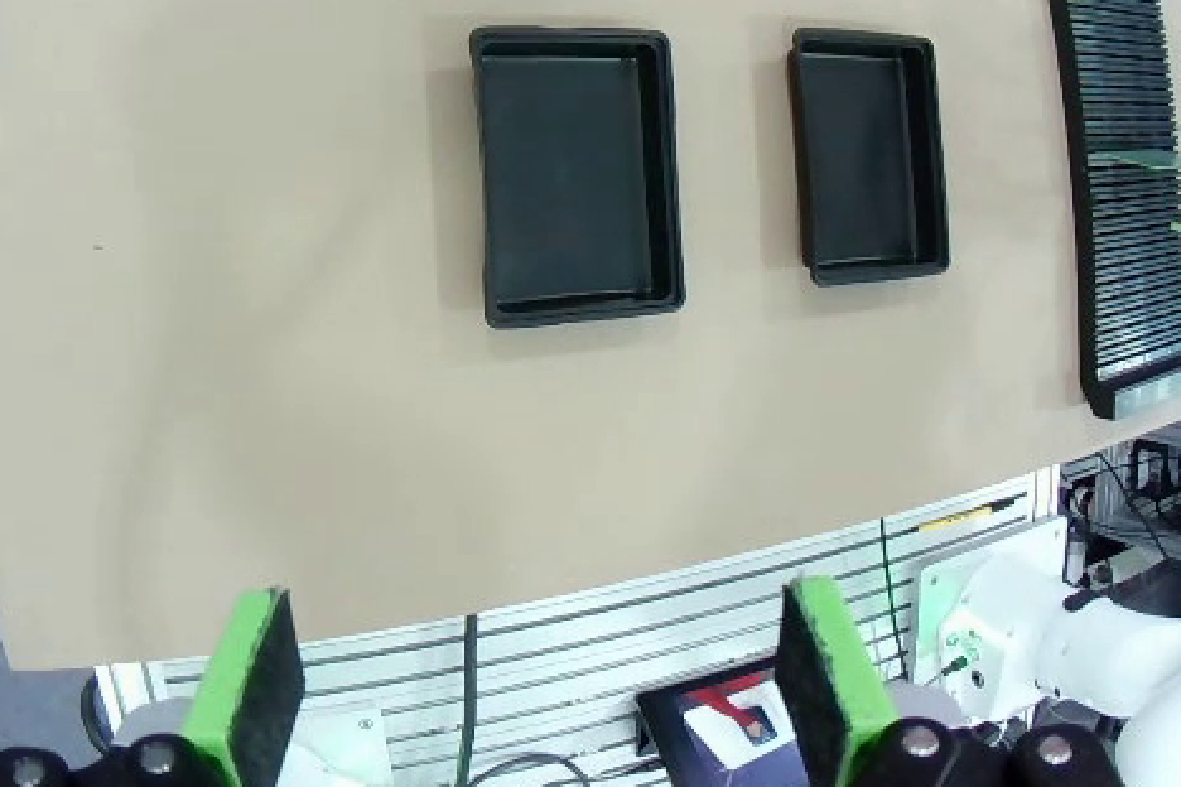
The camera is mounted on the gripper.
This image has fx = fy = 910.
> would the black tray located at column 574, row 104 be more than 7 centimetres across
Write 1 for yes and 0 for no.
1
